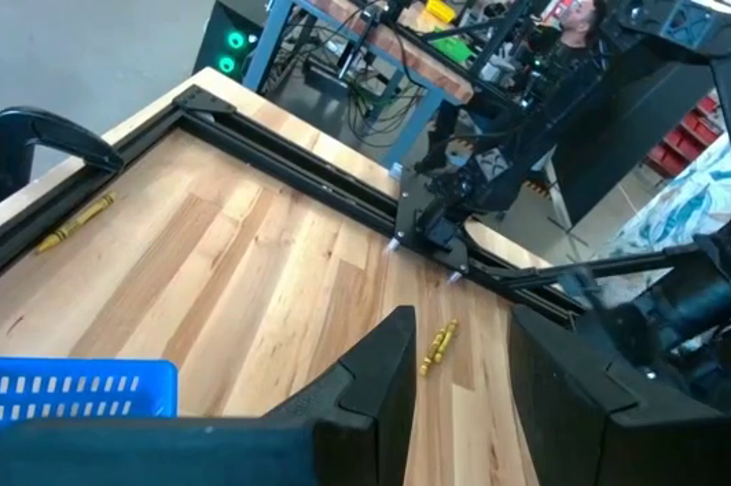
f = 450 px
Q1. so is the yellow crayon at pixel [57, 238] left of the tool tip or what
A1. Yes.

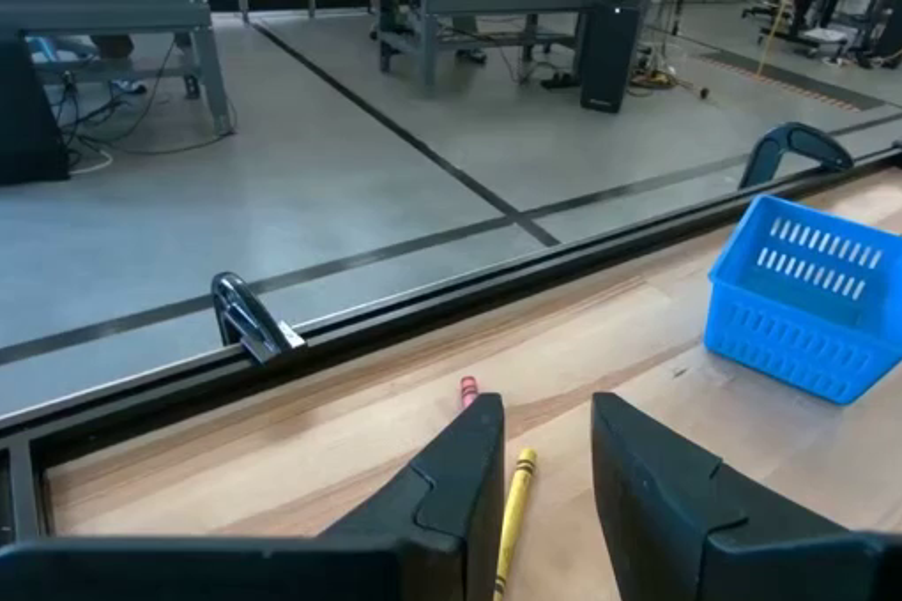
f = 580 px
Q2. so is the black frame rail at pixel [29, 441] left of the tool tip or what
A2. Yes.

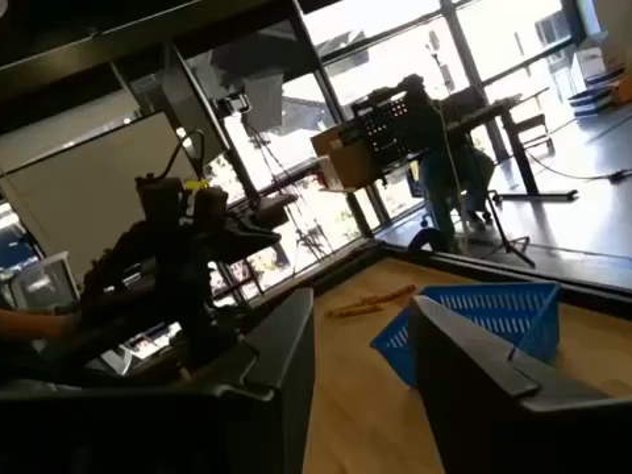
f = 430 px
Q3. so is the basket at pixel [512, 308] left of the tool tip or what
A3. No.

